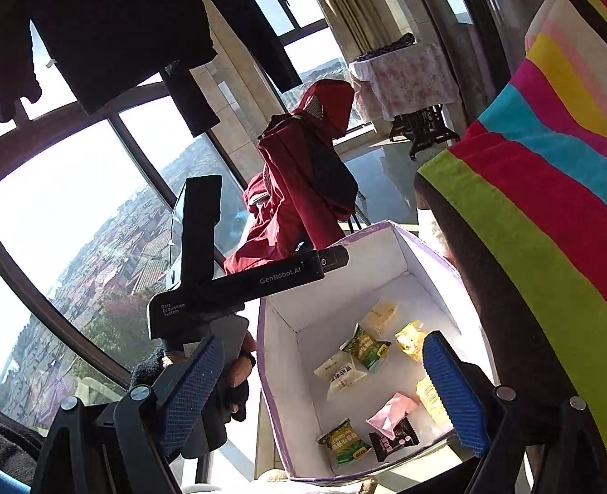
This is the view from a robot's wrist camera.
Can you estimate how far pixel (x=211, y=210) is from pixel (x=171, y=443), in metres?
Around 0.165 metres.
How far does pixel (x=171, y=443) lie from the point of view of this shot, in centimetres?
The depth is 6.2 centimetres.
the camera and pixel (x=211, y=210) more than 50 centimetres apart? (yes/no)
No.
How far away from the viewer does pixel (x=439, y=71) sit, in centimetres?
Roughly 132.1 centimetres.
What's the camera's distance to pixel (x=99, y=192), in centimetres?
Close to 83.0 centimetres.
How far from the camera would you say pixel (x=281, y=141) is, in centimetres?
Close to 67.7 centimetres.
